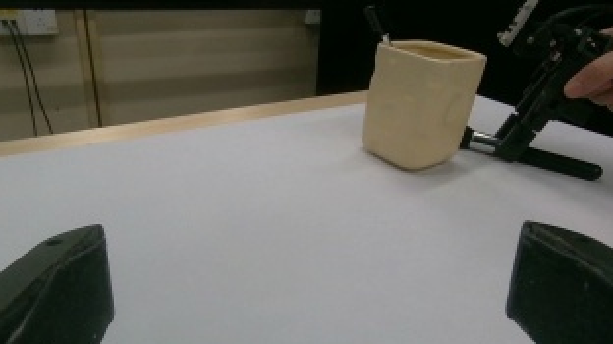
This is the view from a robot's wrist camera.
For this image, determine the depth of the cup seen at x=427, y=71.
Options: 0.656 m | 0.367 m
0.367 m

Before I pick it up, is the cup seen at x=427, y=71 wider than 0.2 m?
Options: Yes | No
No

